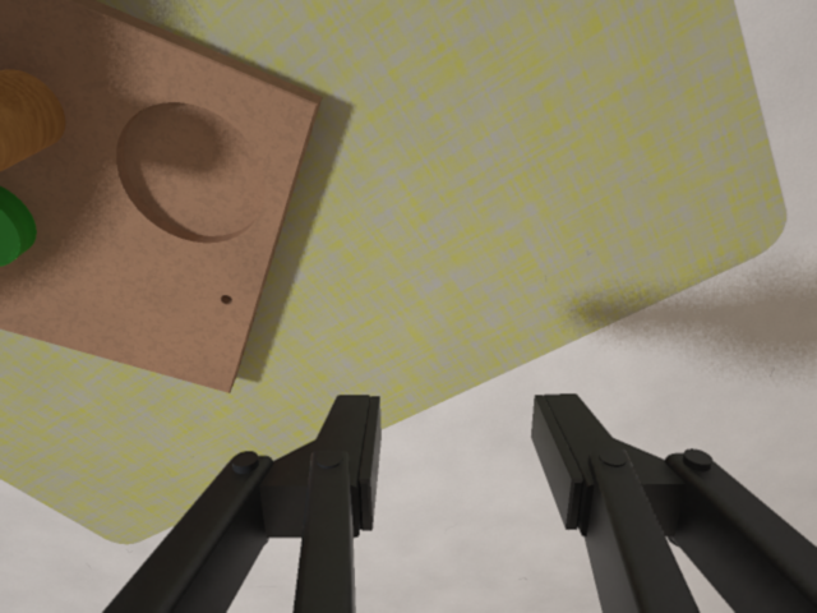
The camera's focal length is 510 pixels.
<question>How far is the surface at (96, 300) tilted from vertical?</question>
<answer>about 90°</answer>
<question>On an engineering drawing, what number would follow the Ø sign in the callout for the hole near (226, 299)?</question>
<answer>about 0.004 m</answer>
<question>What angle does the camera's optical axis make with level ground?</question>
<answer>about 56°</answer>
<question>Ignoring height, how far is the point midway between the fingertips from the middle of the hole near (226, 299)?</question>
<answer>about 0.075 m</answer>
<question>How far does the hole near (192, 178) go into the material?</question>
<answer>about 0.005 m</answer>
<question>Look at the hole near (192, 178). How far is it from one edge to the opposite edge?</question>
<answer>about 0.044 m</answer>
